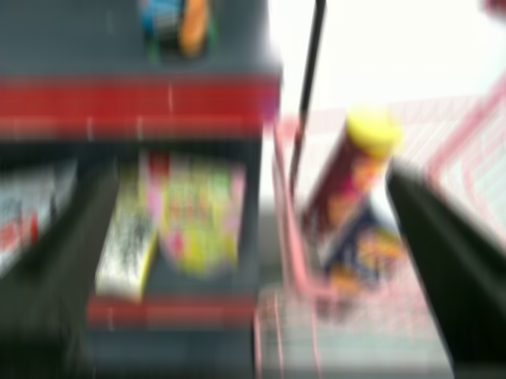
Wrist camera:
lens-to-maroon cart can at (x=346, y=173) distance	46 centimeters
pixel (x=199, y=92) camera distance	28 centimeters
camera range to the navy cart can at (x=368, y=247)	37 centimeters
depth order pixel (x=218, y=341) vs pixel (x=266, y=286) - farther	Pixel (x=266, y=286)
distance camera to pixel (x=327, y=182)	49 centimeters
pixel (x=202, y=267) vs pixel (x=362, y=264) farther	Pixel (x=202, y=267)
